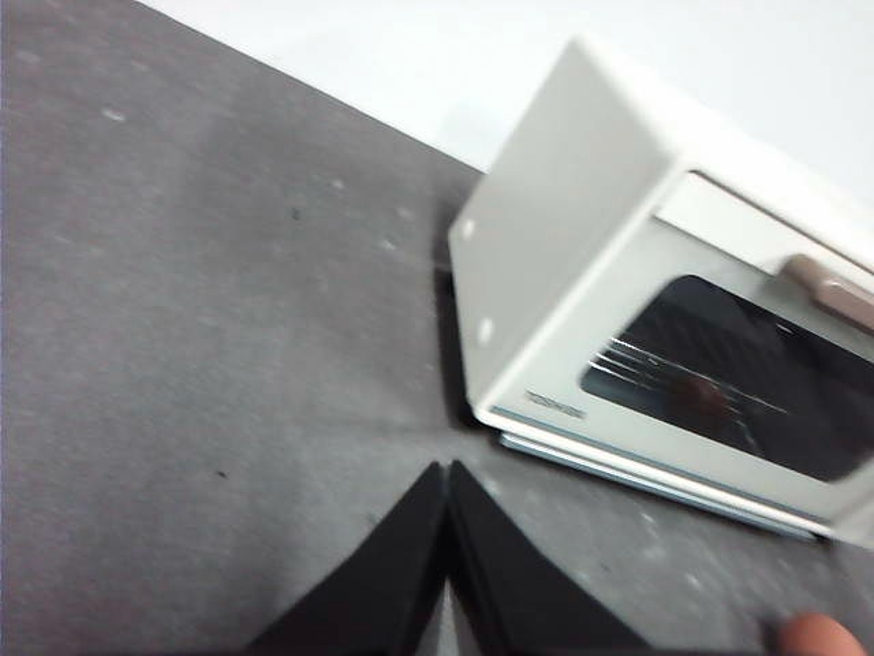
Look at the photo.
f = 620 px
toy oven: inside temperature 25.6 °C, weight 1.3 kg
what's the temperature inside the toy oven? 25.6 °C
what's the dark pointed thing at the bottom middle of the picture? the gripper's fingers
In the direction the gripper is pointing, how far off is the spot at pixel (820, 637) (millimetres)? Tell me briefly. 169 millimeters.
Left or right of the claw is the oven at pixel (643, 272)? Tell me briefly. Right, judging by the image.
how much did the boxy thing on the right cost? can't tell from the photo
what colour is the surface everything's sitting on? it's dark grey.
